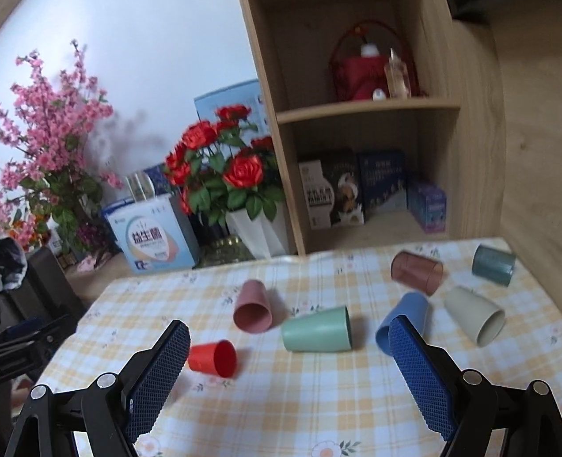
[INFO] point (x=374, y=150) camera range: 85.2 cm.
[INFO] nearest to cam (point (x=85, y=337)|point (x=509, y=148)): Point (x=509, y=148).
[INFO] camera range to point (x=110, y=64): 81.8 cm.
